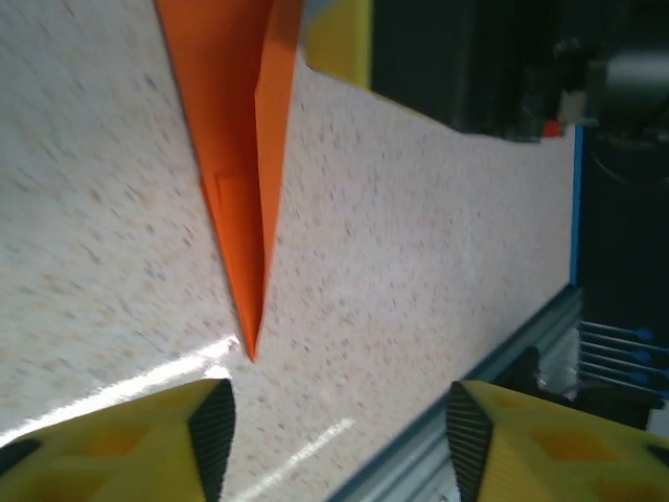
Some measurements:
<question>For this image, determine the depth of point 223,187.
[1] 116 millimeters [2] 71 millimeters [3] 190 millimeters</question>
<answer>[3]</answer>
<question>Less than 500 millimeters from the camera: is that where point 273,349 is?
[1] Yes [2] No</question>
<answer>[1]</answer>
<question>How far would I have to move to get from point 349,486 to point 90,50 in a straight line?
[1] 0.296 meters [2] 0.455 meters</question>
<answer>[1]</answer>
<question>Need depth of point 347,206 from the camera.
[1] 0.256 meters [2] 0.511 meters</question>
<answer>[1]</answer>
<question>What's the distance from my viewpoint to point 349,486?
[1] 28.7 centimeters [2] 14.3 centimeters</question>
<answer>[1]</answer>
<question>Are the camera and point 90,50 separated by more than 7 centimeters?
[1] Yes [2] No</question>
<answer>[1]</answer>
